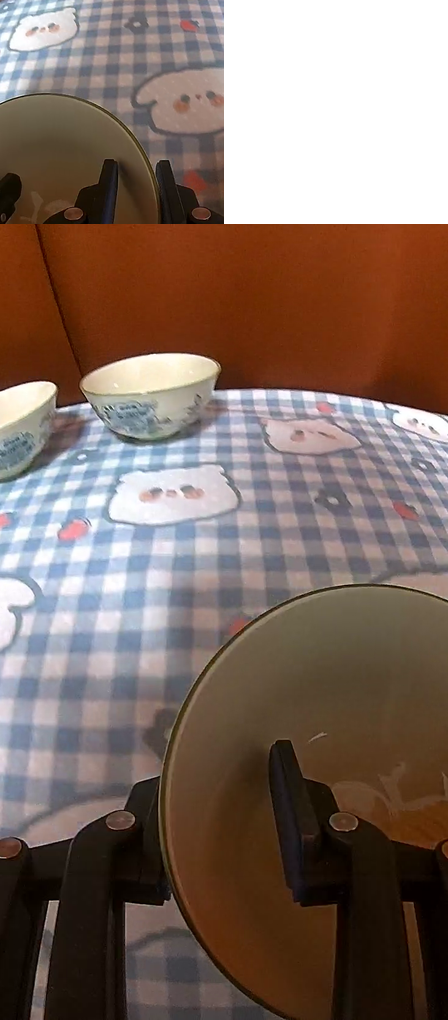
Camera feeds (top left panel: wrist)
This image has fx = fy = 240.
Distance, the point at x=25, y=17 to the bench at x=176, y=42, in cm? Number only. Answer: 22.5
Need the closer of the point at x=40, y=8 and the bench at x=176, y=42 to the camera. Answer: bench at x=176, y=42
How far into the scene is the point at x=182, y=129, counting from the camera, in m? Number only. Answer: 0.211
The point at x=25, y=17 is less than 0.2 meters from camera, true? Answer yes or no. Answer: No
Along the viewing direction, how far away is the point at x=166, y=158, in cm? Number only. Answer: 20.2
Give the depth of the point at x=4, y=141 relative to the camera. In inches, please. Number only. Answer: 5.3
